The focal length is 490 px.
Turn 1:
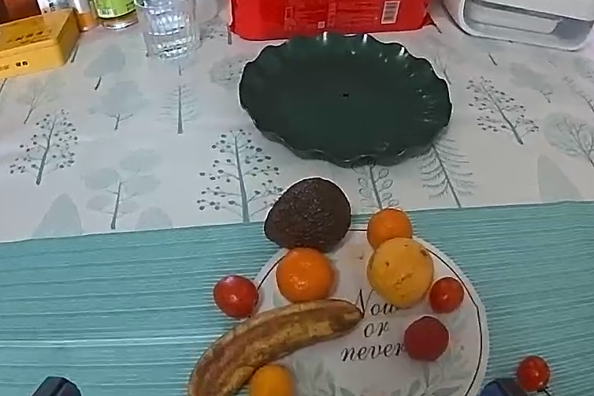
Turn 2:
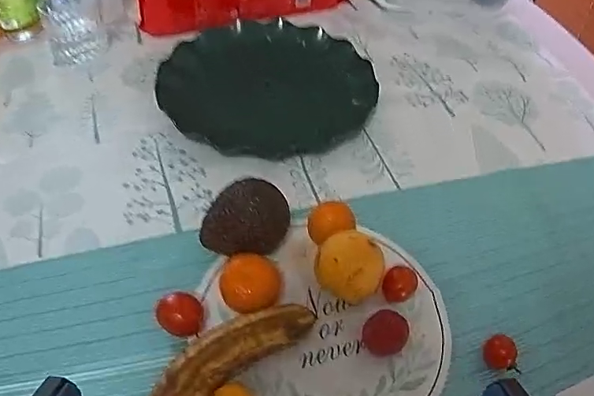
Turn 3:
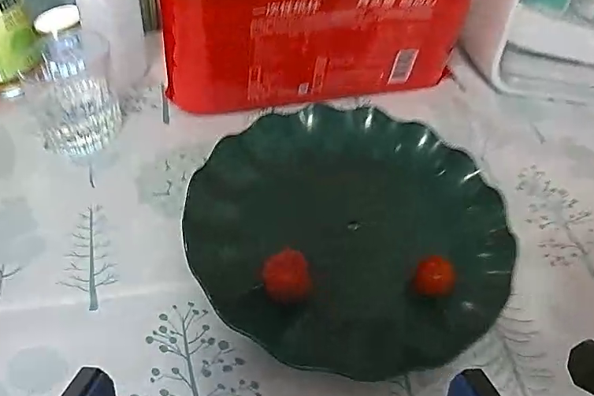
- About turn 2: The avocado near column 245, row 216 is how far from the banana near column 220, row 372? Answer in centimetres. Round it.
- around 12cm
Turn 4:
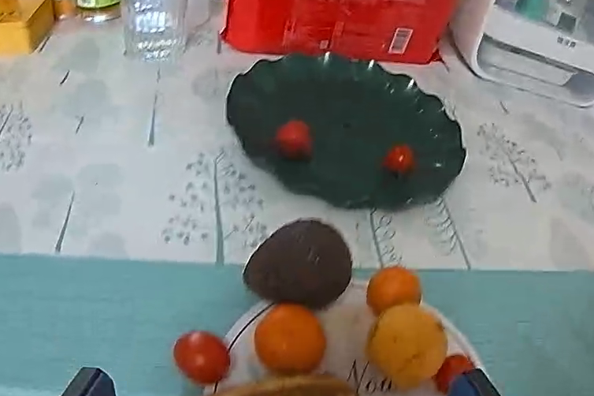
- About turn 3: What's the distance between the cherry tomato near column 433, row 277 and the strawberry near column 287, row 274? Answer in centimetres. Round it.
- around 10cm
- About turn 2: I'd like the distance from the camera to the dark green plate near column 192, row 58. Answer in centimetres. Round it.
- around 53cm
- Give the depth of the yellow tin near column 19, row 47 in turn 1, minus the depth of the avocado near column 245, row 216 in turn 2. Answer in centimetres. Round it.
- 23cm
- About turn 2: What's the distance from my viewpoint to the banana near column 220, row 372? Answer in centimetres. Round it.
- around 32cm
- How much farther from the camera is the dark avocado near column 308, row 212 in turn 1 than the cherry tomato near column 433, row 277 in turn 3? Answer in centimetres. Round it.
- 8cm
